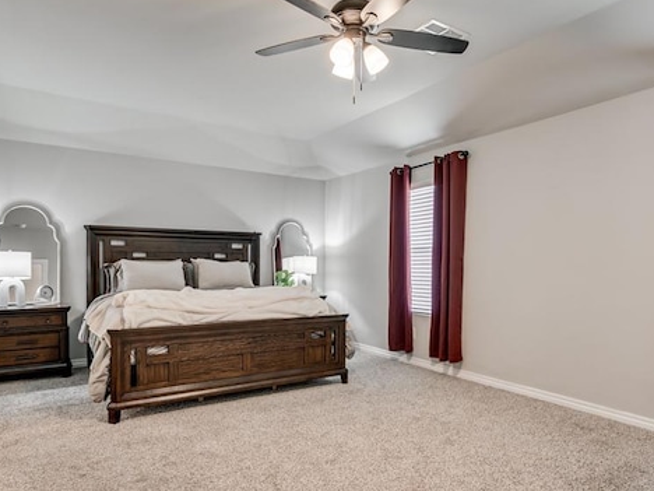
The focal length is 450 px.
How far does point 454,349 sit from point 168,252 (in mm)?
3527

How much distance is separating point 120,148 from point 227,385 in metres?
3.22

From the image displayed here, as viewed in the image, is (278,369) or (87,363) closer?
(278,369)

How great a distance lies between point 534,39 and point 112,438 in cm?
388

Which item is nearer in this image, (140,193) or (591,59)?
(591,59)

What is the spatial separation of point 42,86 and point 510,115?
4198 mm

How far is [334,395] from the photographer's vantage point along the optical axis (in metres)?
3.92

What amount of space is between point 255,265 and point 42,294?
240 centimetres

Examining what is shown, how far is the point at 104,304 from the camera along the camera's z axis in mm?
4025

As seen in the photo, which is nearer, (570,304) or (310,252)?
(570,304)

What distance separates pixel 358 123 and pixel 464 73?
159cm

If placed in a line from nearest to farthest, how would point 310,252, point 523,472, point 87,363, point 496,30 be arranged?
point 523,472 < point 496,30 < point 87,363 < point 310,252

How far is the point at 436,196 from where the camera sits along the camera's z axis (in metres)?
4.83

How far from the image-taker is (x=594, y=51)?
3018 millimetres

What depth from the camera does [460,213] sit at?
4590 millimetres

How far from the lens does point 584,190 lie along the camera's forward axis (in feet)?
11.7

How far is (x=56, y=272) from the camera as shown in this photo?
503 cm

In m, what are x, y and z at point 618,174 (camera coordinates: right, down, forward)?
(2.20, -0.54, 3.32)

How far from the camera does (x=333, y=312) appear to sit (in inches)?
175

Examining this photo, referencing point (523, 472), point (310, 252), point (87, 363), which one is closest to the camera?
point (523, 472)

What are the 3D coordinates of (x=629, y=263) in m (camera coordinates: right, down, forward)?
(2.24, 0.14, 3.24)

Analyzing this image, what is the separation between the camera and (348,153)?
582cm

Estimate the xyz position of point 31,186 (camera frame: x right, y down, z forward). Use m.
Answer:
(-3.13, -0.62, 5.02)
